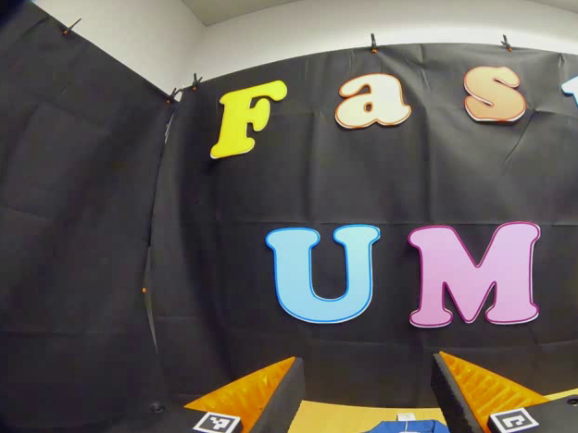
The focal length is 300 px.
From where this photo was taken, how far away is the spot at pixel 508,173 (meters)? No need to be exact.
0.63
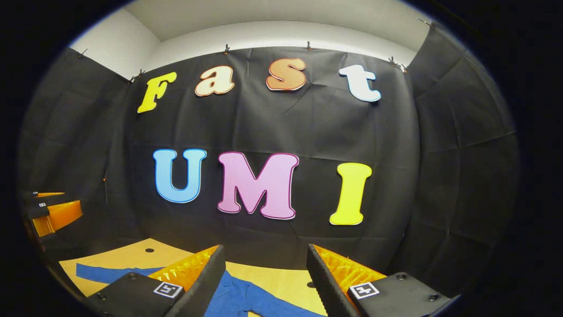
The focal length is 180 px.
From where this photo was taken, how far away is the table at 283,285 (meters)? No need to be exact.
0.50
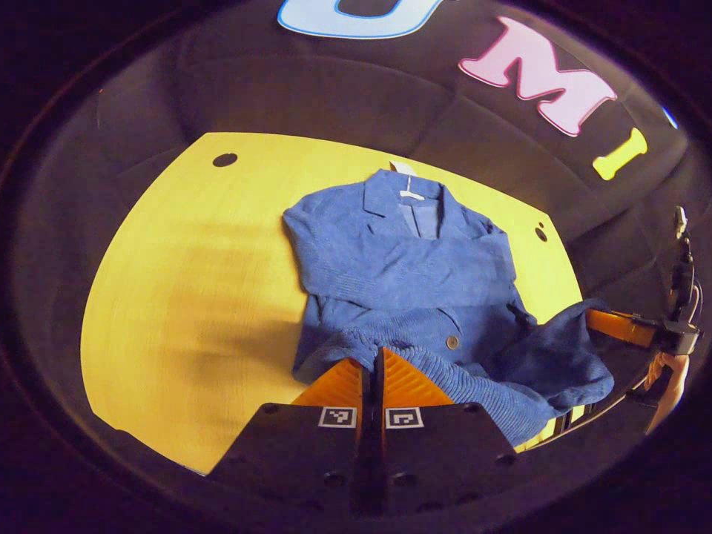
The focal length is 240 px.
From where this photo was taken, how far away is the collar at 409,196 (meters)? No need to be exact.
0.47
